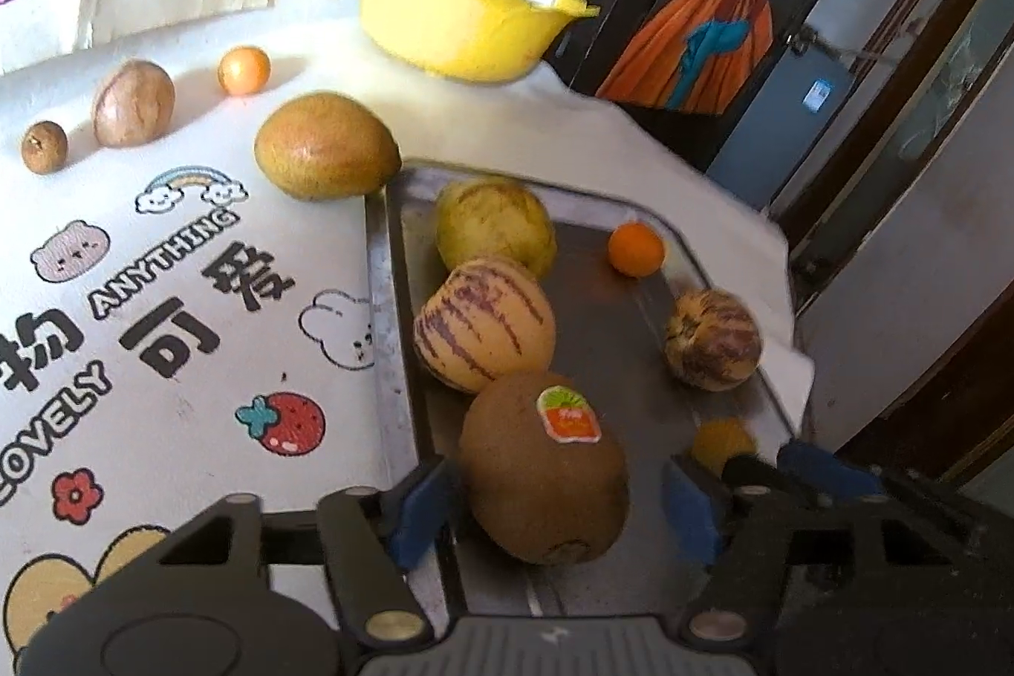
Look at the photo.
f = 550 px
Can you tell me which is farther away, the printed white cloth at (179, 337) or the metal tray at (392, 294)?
The metal tray.
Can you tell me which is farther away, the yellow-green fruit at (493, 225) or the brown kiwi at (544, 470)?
The yellow-green fruit.
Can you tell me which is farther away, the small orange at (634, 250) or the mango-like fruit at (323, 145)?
The small orange.
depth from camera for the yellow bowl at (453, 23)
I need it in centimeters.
36.0 cm.
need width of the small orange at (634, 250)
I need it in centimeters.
3.4 cm.
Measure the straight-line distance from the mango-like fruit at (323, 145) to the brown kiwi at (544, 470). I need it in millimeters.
177 mm.
